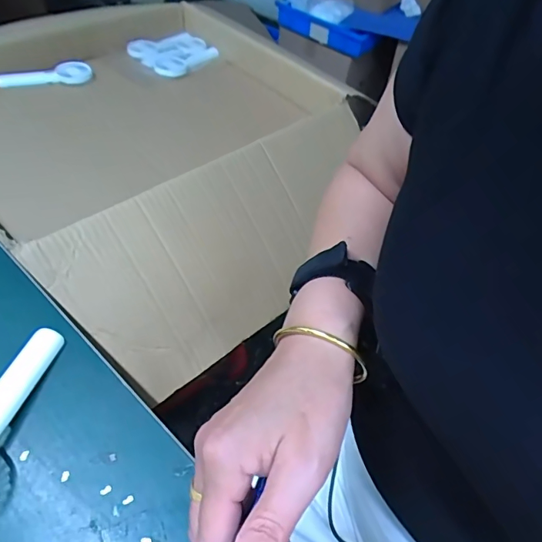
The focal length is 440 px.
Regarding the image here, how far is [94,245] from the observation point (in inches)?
17.98

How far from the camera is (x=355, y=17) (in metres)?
1.534

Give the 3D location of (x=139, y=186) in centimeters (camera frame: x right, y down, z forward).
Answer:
(-29.1, -18.7, 97.9)

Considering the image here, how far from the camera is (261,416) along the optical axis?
228mm

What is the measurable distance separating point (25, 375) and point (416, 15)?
66.28 inches

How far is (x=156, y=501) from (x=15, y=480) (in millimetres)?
96

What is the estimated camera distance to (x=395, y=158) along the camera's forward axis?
12.47 inches

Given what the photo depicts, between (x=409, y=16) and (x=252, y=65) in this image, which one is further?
(x=409, y=16)

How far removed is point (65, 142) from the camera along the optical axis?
0.796 meters

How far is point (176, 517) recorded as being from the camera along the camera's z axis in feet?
0.943

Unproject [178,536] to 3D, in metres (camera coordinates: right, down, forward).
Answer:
(-0.059, 0.169, 0.281)

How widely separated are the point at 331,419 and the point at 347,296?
0.083 meters

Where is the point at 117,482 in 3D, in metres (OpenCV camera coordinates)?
(-0.104, 0.143, 0.298)

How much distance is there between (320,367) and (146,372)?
286mm

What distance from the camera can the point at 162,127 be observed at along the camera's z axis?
864 millimetres

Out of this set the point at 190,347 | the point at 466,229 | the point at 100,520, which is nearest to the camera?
the point at 466,229

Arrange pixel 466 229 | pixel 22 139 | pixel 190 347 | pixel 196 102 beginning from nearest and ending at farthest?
1. pixel 466 229
2. pixel 190 347
3. pixel 22 139
4. pixel 196 102

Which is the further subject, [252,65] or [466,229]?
[252,65]

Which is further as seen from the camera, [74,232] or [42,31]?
[42,31]

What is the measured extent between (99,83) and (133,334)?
468 millimetres

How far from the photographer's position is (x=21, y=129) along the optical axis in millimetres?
737

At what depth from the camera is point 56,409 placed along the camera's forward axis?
0.325m

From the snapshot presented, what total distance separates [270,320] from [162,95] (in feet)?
1.576
